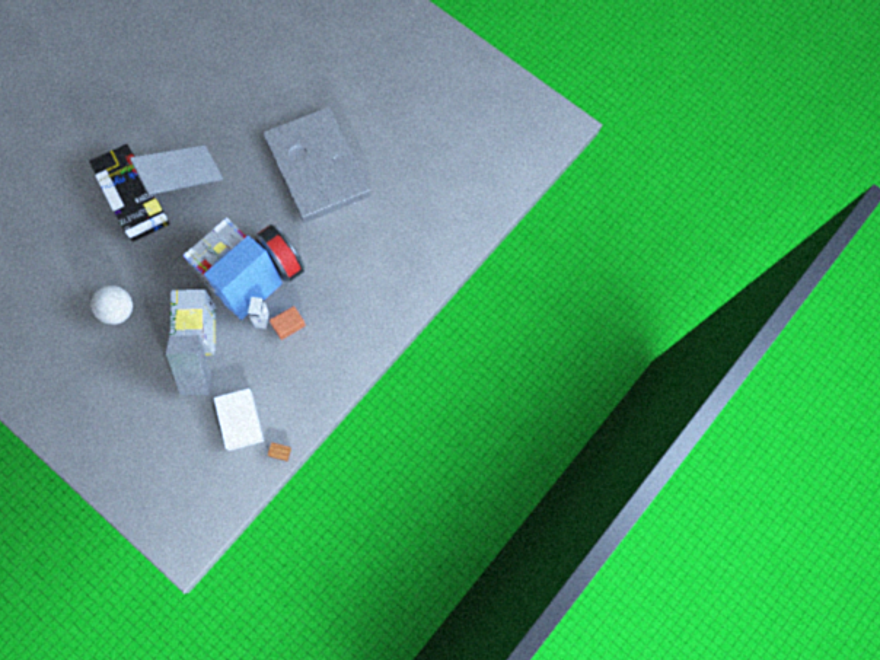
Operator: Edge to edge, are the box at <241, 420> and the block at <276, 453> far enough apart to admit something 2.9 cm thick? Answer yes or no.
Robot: No
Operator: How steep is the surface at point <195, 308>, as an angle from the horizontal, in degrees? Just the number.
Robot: 1
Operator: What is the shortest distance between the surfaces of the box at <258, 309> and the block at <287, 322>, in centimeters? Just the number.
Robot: 0.7
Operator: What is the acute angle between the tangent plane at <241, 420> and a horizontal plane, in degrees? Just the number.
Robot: 0
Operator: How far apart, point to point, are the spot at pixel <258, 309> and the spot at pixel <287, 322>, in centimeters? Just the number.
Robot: 5.4
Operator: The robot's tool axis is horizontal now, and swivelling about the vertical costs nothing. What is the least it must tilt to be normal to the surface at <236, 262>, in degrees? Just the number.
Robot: 79
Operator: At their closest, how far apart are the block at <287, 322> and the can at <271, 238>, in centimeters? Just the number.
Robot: 3.6
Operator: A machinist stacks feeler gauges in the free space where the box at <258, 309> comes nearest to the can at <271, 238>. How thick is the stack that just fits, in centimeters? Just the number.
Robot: 4.8
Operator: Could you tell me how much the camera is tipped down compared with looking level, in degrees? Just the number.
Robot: 71
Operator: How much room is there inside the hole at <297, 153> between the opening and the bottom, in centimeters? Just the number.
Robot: 0.6
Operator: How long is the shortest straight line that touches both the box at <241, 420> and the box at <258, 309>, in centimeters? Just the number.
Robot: 10.2
